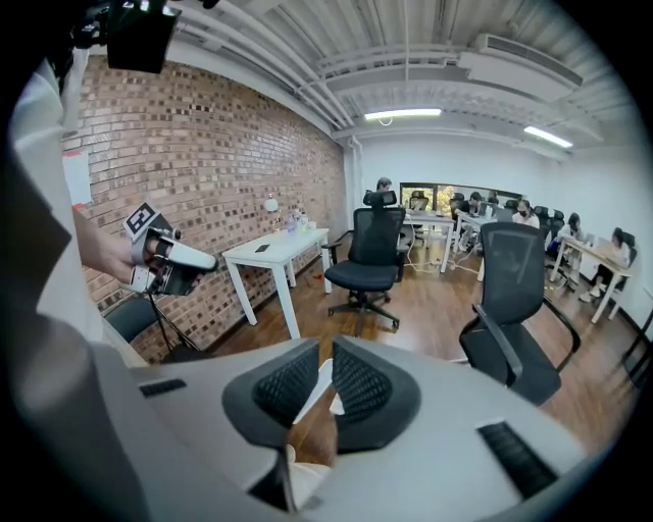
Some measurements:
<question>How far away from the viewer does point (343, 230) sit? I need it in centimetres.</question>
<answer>381.0 centimetres</answer>
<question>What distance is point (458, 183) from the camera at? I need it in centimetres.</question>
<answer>271.4 centimetres</answer>
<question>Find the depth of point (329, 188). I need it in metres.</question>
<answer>2.860 metres</answer>
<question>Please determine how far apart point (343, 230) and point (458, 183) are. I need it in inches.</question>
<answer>121.8 inches</answer>
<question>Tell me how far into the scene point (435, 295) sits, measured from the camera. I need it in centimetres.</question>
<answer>148.7 centimetres</answer>
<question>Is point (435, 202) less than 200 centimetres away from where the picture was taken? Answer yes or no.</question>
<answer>no</answer>
